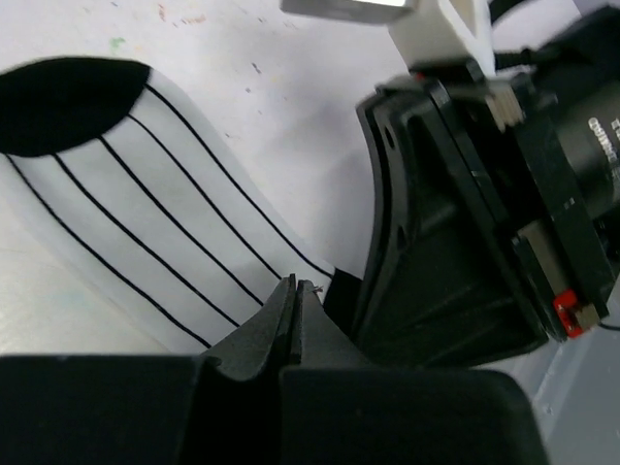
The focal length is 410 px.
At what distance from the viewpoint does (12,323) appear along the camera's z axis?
13.9 centimetres

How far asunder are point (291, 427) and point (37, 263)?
0.152 metres

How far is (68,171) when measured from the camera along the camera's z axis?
16.1 cm

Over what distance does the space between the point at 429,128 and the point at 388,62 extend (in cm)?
19.0

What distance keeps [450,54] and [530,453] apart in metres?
0.115

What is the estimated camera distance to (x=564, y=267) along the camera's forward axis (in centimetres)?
12.4

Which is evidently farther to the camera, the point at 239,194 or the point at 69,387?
the point at 239,194

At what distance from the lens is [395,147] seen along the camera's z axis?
0.119m

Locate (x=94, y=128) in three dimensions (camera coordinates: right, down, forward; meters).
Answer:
(-0.090, -0.044, 0.170)

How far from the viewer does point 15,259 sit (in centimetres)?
14.4

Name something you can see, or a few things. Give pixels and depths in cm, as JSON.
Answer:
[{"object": "striped sock", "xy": [140, 227], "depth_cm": 16.9}]

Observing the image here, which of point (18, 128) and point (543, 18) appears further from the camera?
point (543, 18)

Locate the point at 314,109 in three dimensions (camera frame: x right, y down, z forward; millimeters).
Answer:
(2, -71, 233)

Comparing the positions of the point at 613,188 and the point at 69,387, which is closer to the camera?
the point at 69,387

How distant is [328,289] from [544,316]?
9.9cm

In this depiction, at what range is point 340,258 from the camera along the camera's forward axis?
214 millimetres

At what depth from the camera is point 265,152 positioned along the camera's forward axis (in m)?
0.209

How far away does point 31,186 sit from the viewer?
0.153 meters
